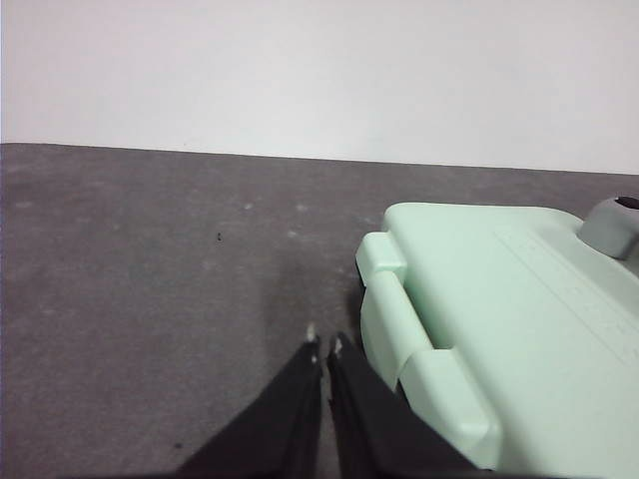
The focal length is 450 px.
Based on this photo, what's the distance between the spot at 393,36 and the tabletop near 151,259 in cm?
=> Roughly 47.5 cm
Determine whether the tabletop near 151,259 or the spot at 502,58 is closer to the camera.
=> The tabletop near 151,259
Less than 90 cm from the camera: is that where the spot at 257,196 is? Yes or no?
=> Yes
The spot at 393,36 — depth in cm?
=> Roughly 65.9 cm
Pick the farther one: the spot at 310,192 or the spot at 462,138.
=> The spot at 462,138
